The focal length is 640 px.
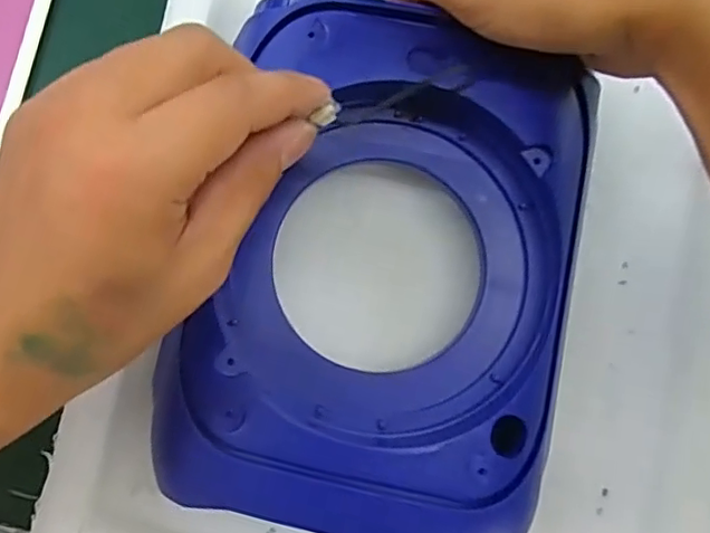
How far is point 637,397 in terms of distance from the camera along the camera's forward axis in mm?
327

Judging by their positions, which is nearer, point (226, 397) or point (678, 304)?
point (226, 397)

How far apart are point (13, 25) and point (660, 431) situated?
384 mm

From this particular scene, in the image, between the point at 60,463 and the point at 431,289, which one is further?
the point at 431,289

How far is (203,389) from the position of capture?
0.836 ft

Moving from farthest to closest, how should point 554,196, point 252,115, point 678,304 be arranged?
point 678,304
point 554,196
point 252,115

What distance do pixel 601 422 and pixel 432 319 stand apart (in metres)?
0.095

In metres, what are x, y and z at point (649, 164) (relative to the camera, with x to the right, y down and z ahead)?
(0.138, -0.049, 0.324)

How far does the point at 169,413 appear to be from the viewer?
0.263 m

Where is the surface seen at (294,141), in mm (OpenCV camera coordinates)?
(-21, -44, 219)

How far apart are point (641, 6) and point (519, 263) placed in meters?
0.115

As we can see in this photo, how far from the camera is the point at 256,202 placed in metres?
0.213

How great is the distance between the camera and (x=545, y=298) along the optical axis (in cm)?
29.0

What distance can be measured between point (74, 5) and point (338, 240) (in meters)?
0.198

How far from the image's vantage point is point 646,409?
0.326 meters

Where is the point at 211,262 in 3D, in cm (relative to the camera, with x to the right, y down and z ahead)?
(-4.7, -0.1, 20.2)

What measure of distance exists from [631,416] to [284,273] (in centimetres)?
17.8

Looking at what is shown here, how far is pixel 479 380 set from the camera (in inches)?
11.30

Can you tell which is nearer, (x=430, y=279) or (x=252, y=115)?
(x=252, y=115)

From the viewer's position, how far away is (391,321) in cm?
31.5

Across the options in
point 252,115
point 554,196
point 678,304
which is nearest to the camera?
point 252,115

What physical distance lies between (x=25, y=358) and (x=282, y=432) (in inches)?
4.27

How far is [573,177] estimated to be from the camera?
11.44 inches
